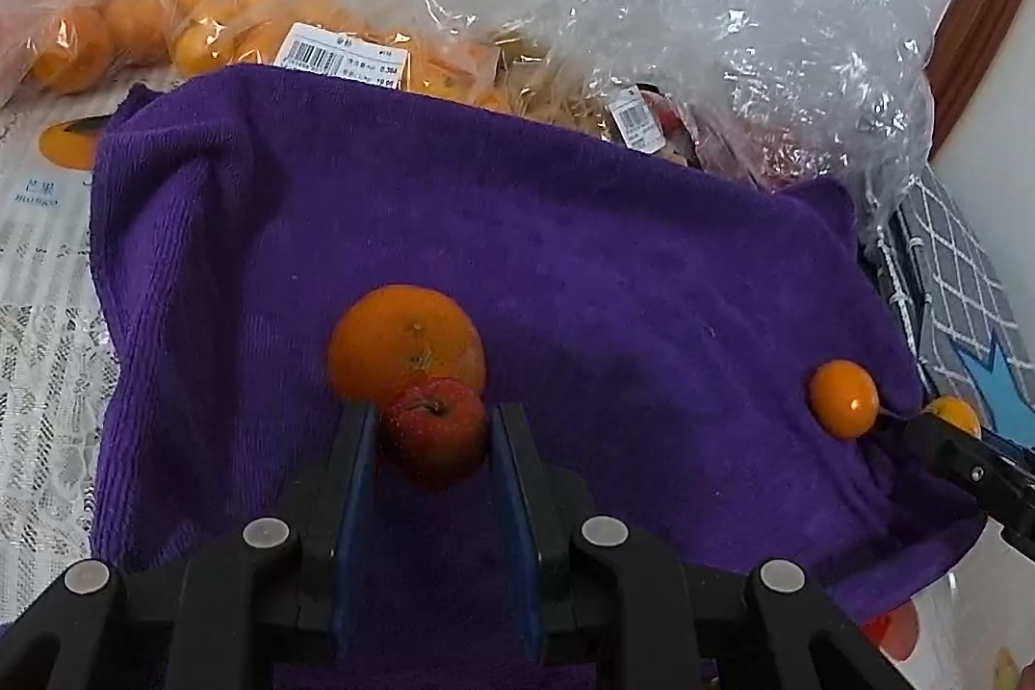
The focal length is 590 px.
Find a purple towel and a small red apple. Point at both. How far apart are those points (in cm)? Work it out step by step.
Purple towel: pixel (633, 275), depth ~ 24.6 cm
Small red apple: pixel (435, 426), depth ~ 10.9 cm
Gap across the image ~ 9.1 cm
Depth gap = 24.6 - 10.9 = 13.7 cm
Distance = sqrt(gap across the image**2 + depth gap**2) = sqrt(9.1**2 + 13.7**2) = 16.4 cm
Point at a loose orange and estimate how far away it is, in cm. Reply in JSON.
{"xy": [406, 344], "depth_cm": 14.4}
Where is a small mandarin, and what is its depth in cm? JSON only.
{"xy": [843, 399], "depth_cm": 20.2}
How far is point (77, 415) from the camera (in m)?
0.134
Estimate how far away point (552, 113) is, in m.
0.281
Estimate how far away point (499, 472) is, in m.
0.101
